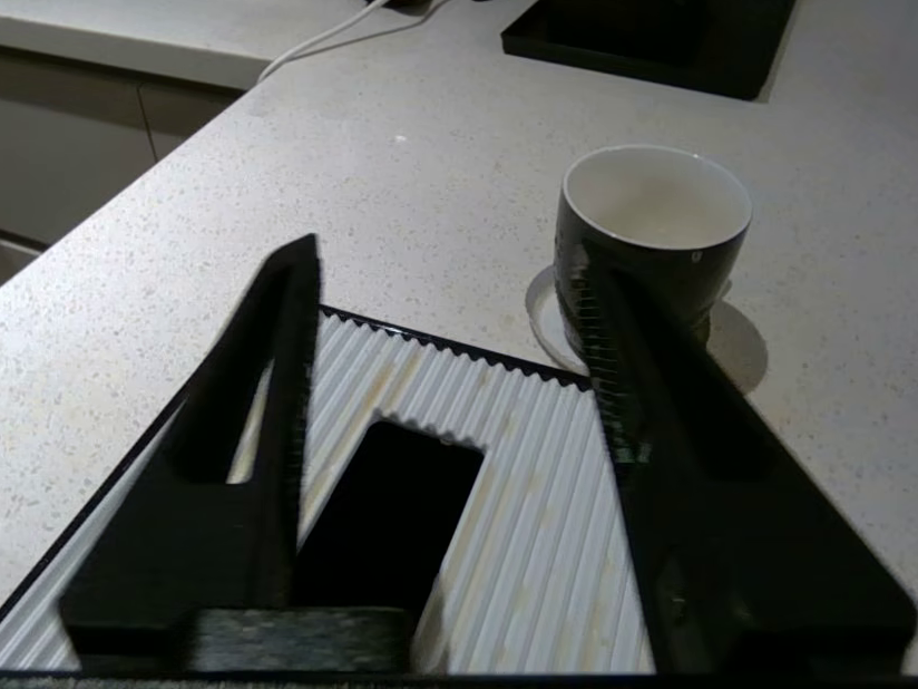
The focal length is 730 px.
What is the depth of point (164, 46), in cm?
76.9
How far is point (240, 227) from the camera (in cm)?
50.7
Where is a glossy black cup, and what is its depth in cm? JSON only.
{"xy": [655, 202], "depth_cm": 39.5}
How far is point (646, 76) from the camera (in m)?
0.658
